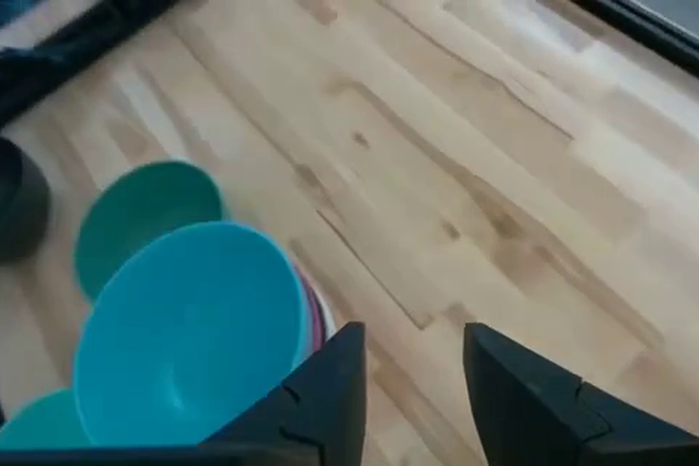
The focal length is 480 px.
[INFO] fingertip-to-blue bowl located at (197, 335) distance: 10.2 inches
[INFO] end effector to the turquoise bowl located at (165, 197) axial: 14.4 inches
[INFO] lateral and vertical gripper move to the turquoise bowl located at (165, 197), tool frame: Left: 8.9 inches / down: 2.1 inches
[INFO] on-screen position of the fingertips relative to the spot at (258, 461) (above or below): Above
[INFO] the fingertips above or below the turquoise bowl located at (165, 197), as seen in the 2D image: Below
